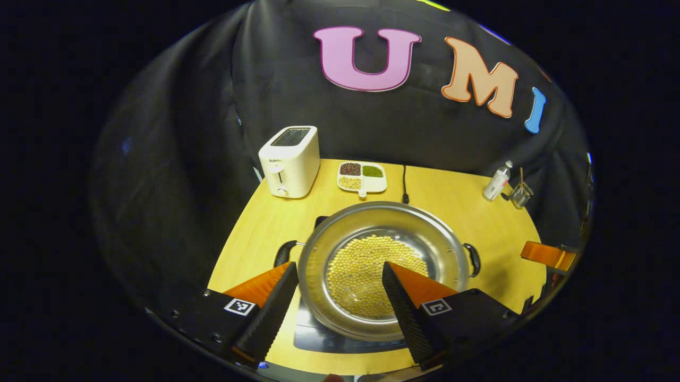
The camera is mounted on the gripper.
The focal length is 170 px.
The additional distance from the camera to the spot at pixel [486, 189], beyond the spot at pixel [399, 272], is 361 millimeters.
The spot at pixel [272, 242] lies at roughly 359 millimeters from the camera.
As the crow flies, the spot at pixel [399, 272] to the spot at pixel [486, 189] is 635 millimeters.
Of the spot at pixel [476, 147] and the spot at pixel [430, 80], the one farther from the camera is the spot at pixel [476, 147].
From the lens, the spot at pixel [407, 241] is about 314 millimeters away.
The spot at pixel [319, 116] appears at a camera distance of 518 millimeters.
